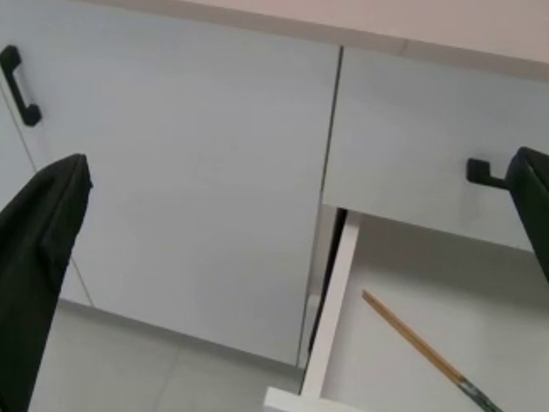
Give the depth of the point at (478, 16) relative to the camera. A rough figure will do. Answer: 46 cm
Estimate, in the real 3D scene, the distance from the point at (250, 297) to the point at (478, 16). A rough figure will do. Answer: 49 cm
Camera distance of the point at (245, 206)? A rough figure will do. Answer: 66 cm
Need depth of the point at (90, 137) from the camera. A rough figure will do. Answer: 64 cm
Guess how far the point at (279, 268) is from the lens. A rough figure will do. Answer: 73 cm
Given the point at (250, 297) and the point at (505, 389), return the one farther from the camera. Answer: the point at (250, 297)
